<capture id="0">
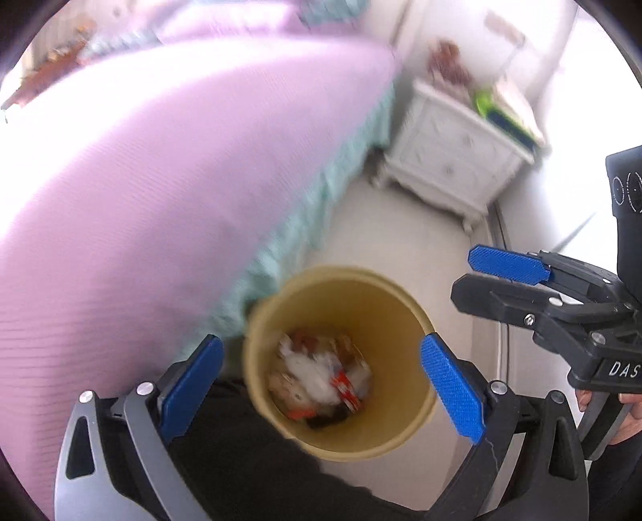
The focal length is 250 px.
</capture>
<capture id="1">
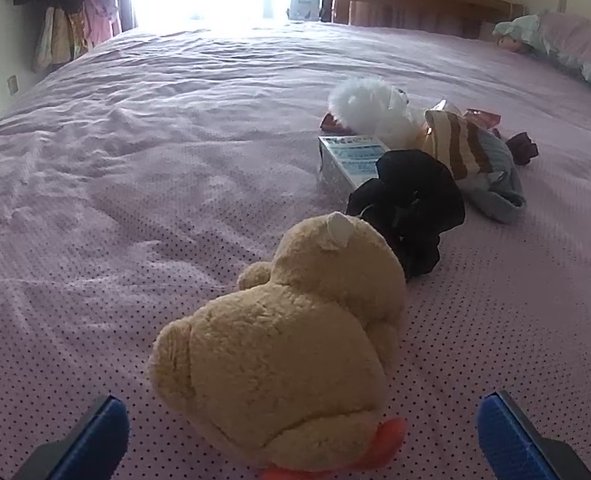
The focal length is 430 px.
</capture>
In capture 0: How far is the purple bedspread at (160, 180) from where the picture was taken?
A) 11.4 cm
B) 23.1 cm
A
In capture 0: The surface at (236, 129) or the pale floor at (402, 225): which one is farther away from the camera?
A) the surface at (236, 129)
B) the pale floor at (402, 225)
B
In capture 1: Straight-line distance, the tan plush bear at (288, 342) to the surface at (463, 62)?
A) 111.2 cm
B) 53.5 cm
A
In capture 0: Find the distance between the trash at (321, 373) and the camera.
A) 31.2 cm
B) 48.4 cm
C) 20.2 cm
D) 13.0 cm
B
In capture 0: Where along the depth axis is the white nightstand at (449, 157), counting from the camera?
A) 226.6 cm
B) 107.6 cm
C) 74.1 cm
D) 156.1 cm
C
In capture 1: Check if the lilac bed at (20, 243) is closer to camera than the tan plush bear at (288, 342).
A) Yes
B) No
B
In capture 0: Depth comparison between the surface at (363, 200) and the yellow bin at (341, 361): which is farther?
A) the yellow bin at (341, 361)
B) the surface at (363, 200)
B
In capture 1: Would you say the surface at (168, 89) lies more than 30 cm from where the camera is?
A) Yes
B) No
A
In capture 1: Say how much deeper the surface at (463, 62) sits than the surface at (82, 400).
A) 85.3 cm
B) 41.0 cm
A
